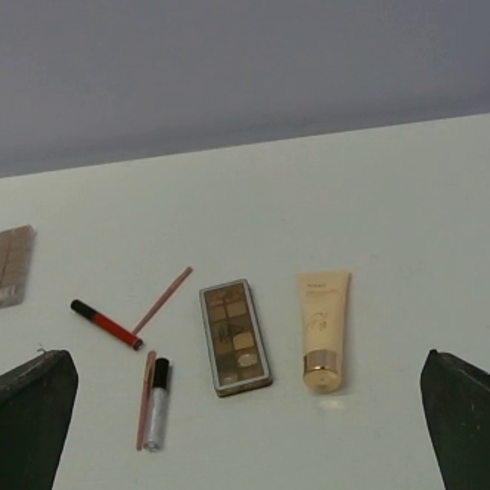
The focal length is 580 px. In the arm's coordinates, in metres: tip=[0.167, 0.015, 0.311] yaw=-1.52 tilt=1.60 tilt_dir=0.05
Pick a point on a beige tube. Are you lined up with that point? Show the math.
Beige tube: pixel (321, 325)
Where the gripper would land if it went straight down: below the picture
Offset right in the picture ≈ 0.011 m
Offset up in the picture ≈ 0.241 m
Picture right, in the arm's axes = (cos(yaw), sin(yaw)) = (cos(-1.52), sin(-1.52)) = (0.051, -0.999)
Picture up, in the arm's axes = (-sin(yaw), cos(yaw)) = (0.999, 0.051)
Move = offset right · picture right + offset up · picture up = 0.011 · (0.051, -0.999) + 0.241 · (0.999, 0.051) = (0.241, 0.001) m
Goal = tip + move = (0.167, 0.015) + (0.241, 0.001) = (0.408, 0.016) m
Distance to move = √(0.241² + 0.001²) = 0.241 m
Lined up (within 0.02 m)? 0.241 ≥ 0.02, so no
